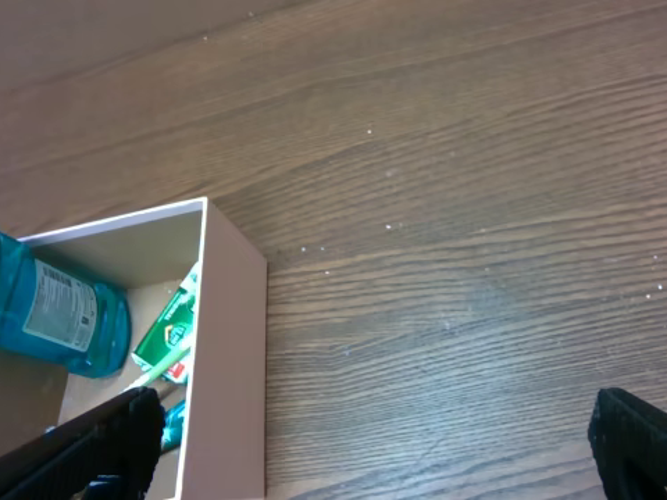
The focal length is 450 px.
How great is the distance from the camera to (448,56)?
0.46 metres

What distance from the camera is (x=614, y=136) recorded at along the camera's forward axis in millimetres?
358

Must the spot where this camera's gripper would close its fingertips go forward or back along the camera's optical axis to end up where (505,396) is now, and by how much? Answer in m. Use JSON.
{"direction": "forward", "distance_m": 0.201}

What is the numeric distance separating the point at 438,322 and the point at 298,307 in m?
0.12

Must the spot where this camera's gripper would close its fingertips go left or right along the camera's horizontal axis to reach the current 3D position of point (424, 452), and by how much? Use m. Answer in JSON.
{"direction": "right", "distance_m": 0.054}

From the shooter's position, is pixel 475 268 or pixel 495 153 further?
pixel 495 153

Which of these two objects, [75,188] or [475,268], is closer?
[475,268]

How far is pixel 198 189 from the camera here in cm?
46.9

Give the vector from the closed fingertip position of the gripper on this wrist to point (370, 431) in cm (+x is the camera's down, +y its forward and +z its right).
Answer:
(9.2, 21.8, 1.9)

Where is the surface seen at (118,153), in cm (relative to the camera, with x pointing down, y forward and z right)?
(-11.0, 53.3, -24.3)

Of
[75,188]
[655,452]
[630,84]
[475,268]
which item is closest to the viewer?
[655,452]

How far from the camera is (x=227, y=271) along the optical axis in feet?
1.06

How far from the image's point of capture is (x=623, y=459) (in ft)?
0.26

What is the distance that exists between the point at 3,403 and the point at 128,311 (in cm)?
10.7

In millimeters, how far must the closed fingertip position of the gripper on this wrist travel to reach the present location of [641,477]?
51

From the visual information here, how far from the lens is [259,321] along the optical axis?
0.36m

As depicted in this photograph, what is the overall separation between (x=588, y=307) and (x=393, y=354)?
14.3 centimetres

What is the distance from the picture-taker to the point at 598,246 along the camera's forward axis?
0.32 metres

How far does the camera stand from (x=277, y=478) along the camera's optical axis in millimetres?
318

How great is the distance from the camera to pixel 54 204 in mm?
523

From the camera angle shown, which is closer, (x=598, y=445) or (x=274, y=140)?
(x=598, y=445)

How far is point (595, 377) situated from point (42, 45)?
0.76 m

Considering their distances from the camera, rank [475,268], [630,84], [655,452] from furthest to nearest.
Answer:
[630,84] > [475,268] > [655,452]

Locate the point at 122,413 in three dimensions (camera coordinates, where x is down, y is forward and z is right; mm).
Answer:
(30, 86, -38)

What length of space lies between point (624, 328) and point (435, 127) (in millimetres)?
235

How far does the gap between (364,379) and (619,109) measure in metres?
0.32

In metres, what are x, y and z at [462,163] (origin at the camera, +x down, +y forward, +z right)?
(-0.077, 0.391, 0.114)
